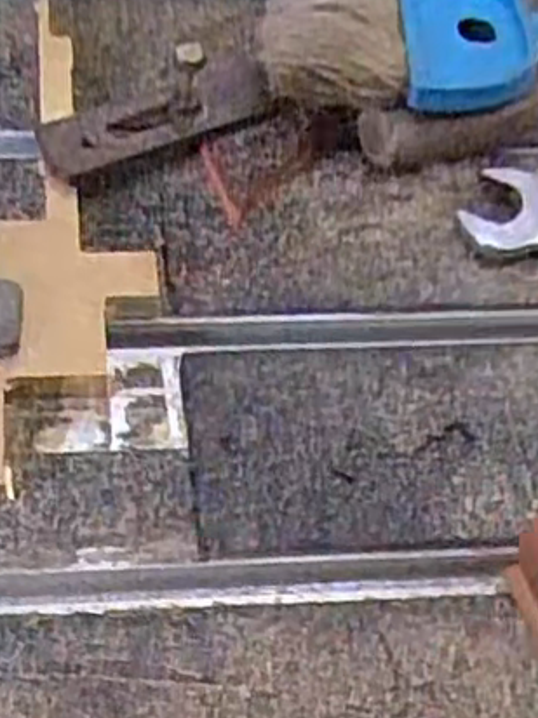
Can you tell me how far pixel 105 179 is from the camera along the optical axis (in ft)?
1.390

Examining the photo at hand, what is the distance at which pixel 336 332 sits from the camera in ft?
1.356

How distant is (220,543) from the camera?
34.1cm

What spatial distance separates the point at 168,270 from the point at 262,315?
0.129 ft

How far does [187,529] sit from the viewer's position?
34.5 centimetres

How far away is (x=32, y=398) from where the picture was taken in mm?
366

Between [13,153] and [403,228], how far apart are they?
16.1cm

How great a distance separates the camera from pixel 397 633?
12.98 inches

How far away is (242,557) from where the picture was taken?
13.44 inches

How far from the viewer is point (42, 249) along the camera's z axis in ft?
1.287

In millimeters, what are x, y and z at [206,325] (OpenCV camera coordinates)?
(-24, -12, 404)

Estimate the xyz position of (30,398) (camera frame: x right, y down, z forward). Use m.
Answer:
(-0.083, 0.014, 0.367)

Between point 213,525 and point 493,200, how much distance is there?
18.7cm

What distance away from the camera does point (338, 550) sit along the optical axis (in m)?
0.348

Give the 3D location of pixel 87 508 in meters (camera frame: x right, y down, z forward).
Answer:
(-0.060, 0.050, 0.345)
